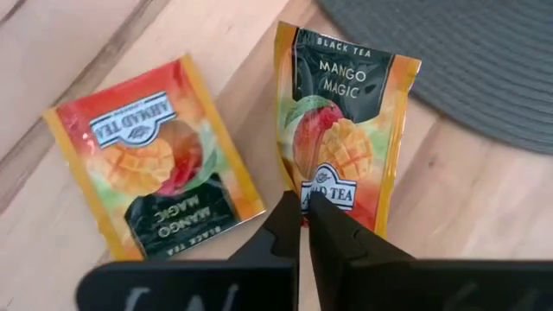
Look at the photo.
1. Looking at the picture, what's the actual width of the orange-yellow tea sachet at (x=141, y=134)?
Approximately 6.3 cm
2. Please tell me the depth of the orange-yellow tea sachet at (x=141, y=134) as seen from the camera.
Approximately 11.6 cm
